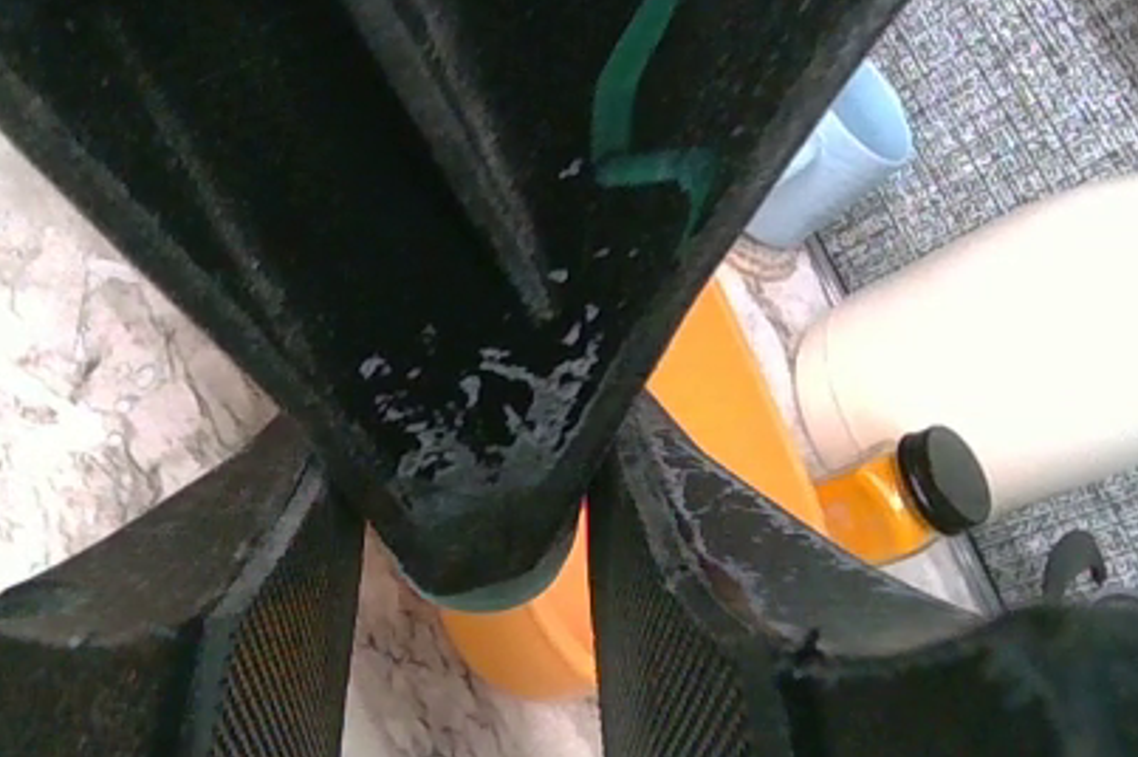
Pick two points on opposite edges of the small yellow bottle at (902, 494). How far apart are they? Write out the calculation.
Physical span ≈ 4.0 cm
Opposite edges: (883, 452), (926, 547)
Span in the image = √((926 − 883)² + (547 − 452)²) = 104 px
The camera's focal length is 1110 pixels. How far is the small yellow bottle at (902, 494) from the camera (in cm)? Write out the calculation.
Distance from the camera = focal length × physical span / span in the image = 1110 × 4.0 / 104 = 42.7 cm
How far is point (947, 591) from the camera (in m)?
0.595
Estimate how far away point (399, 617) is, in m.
0.380
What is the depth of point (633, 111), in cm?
8.6
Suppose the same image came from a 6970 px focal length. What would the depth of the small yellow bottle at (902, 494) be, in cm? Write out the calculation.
Distance from the camera = focal length × physical span / span in the image = 6970 × 4.0 / 104 = 268.1 cm
